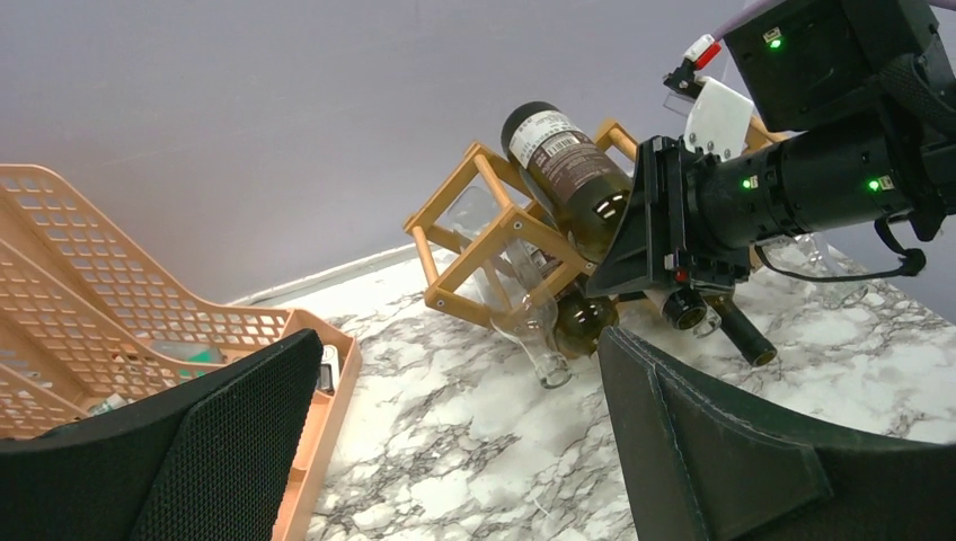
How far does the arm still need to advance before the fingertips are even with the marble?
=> 10.3 cm.
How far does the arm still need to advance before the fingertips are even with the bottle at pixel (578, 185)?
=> 24.5 cm.
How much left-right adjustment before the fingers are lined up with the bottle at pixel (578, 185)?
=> Right by 9.1 cm.
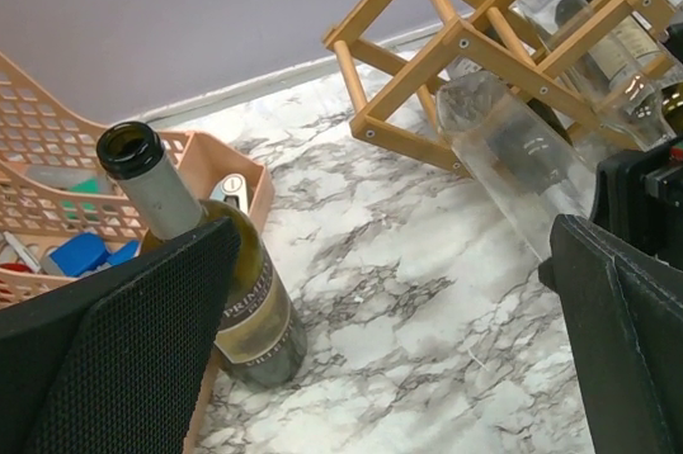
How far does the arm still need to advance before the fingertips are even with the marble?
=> 8.0 cm.
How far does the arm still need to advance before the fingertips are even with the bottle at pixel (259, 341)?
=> 6.8 cm.
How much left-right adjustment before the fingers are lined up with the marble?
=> Right by 2.5 cm.
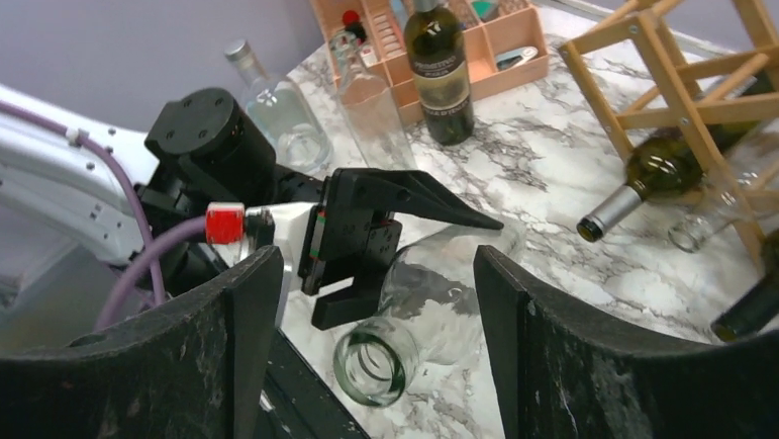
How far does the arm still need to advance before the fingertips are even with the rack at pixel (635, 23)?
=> 29.9 cm.
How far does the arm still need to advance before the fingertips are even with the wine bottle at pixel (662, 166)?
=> 24.4 cm.
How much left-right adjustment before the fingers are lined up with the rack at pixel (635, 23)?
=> Right by 22.7 cm.
